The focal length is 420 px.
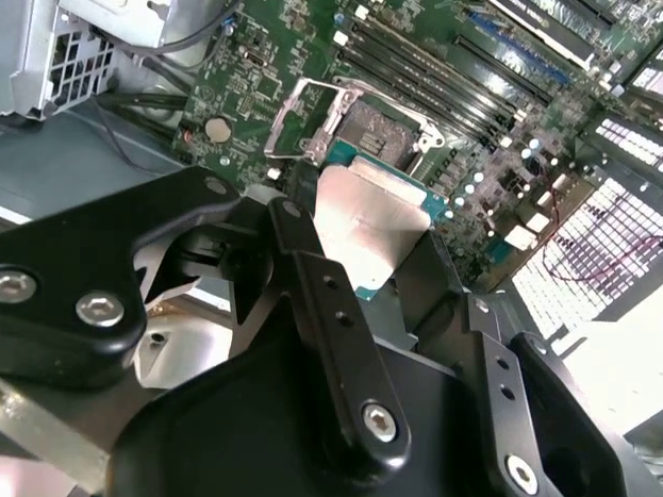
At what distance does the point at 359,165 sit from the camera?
0.447ft

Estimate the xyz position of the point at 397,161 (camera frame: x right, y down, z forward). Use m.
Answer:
(0.054, -0.072, 0.348)

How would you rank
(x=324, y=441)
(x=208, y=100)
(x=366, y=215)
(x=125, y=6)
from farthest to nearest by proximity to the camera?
(x=208, y=100)
(x=125, y=6)
(x=366, y=215)
(x=324, y=441)

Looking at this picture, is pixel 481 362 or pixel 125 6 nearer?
pixel 481 362

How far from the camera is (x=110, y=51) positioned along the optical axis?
31.1 cm

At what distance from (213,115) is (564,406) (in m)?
0.32

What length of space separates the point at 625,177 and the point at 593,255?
2.46 inches

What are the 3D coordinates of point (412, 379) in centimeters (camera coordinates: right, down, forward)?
(1.6, 2.6, 8.3)

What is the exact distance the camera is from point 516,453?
69 millimetres

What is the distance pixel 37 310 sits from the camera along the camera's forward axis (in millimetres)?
58

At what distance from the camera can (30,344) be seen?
0.06 meters

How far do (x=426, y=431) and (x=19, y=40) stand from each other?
29.0cm

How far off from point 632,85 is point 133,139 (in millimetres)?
389

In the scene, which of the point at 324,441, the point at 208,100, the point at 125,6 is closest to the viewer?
the point at 324,441

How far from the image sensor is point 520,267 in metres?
0.37

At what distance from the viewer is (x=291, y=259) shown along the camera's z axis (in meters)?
0.09

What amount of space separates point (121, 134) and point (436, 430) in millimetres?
346

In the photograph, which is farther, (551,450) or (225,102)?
(225,102)

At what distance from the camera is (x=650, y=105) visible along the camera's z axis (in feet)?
0.93

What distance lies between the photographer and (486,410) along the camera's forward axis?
7.7 centimetres

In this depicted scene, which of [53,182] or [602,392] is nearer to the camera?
[53,182]

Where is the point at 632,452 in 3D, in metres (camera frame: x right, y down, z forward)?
(0.062, 0.042, 0.086)

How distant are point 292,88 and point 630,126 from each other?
24.5 centimetres
